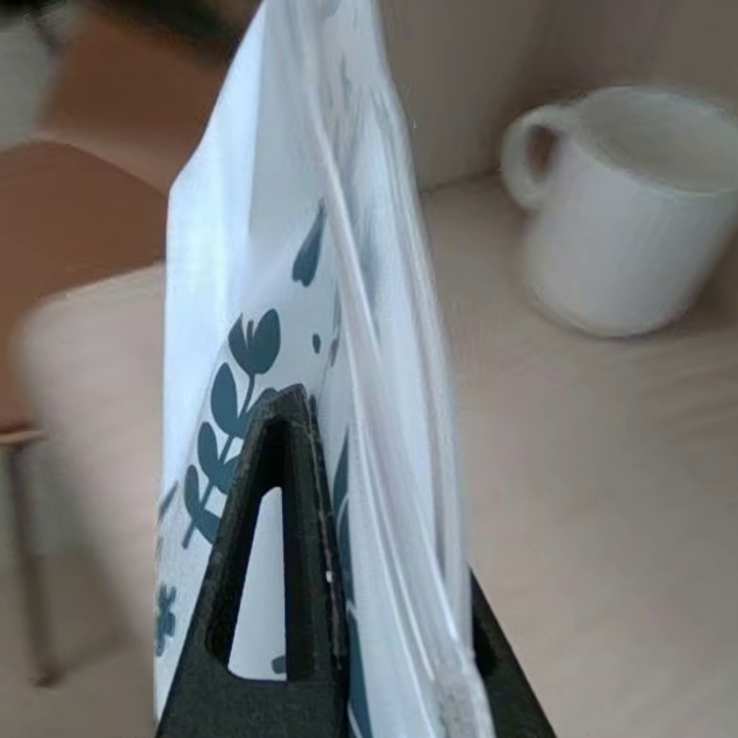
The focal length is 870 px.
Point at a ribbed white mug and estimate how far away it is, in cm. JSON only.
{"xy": [626, 210], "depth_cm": 39.8}
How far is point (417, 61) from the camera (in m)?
0.460
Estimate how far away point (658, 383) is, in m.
0.439
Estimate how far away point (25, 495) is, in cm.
89.1
